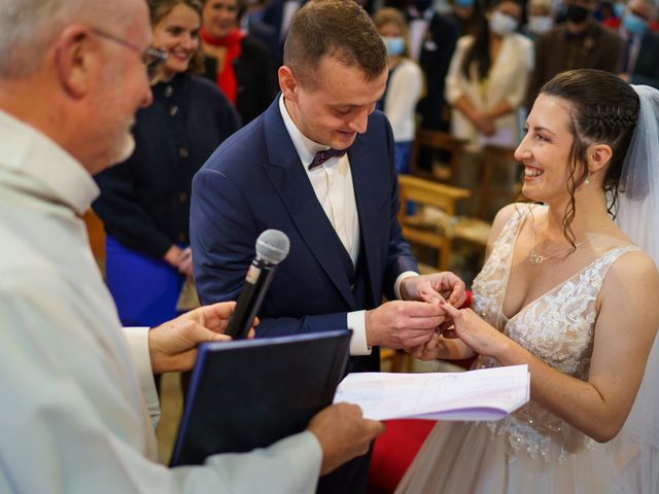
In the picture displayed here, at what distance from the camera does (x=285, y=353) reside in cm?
136

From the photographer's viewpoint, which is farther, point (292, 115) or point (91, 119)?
point (292, 115)

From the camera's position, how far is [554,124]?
217 cm

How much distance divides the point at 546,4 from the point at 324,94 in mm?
6097

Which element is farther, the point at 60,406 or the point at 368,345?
the point at 368,345

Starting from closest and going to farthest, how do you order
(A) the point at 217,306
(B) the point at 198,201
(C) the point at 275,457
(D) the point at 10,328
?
1. (D) the point at 10,328
2. (C) the point at 275,457
3. (A) the point at 217,306
4. (B) the point at 198,201

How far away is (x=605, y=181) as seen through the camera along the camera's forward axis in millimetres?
2232

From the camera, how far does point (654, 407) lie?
92.9 inches

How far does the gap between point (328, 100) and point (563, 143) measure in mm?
668

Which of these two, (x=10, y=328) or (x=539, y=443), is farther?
(x=539, y=443)

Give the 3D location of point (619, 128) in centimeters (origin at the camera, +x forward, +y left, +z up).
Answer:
(218, -82, 33)

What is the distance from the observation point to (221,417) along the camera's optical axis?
4.47 ft

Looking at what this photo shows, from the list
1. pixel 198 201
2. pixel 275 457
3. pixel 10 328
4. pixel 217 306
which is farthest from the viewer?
pixel 198 201

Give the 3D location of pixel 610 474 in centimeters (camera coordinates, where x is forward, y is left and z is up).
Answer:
(229, -83, -67)

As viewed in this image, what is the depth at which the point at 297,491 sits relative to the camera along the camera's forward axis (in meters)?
1.33

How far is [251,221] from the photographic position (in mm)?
2141

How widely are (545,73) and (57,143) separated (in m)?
5.83

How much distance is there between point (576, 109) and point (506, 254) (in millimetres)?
503

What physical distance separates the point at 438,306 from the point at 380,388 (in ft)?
1.19

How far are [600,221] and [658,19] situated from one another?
5924mm

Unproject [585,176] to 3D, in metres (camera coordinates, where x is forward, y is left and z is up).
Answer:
(2.18, -0.72, 0.20)

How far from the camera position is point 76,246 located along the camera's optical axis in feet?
3.93

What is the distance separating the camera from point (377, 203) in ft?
7.77
